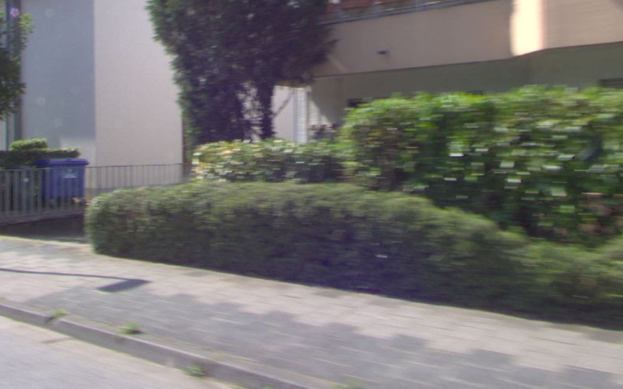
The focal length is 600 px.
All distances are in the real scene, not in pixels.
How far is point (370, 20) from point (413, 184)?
467 cm

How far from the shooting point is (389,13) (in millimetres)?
10425

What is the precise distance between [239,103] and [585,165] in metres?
6.47

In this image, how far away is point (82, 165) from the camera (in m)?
15.2

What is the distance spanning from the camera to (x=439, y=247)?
224 inches

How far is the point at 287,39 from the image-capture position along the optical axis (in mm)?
10616

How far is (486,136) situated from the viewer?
630cm

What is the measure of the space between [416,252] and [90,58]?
1342 centimetres

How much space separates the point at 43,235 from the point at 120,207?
13.3 ft

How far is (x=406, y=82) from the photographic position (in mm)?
12101

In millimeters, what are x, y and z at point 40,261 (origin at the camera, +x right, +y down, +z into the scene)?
(-3666, 880, 7911)

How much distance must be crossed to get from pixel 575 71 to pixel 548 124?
4.70 metres

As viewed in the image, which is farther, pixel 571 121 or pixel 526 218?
pixel 526 218

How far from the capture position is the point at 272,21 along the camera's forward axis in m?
9.78

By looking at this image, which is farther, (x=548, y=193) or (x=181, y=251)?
(x=181, y=251)

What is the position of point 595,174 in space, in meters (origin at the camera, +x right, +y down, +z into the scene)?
(2.62, -0.18, 5.83)

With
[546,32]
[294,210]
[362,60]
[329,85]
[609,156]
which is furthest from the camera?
[329,85]

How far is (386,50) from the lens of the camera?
33.9ft

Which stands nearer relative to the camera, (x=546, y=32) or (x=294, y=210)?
(x=294, y=210)

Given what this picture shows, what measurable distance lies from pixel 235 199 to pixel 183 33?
15.8 feet

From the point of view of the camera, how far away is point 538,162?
596 centimetres

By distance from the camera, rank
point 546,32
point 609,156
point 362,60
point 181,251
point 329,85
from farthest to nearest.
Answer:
point 329,85 > point 362,60 > point 546,32 > point 181,251 > point 609,156

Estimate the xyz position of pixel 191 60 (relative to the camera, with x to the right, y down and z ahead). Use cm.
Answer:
(-209, -225, 1020)
